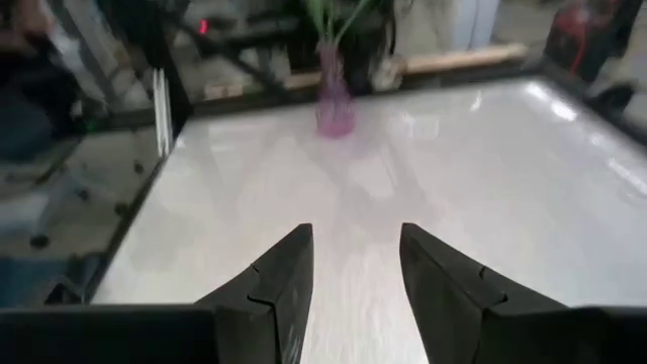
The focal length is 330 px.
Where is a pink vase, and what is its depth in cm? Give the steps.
Location: (336, 112)
Edge pixels: (335, 46), (335, 137)
Size in the image = 137 - 46 = 91 px
Real size ~ 14.7 cm
Depth = focal length * real size / size in the image = 330 * 14.7 / 91 = 53.3 cm
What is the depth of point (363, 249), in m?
0.386
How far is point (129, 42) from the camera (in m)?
0.573
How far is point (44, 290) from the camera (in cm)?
32.3
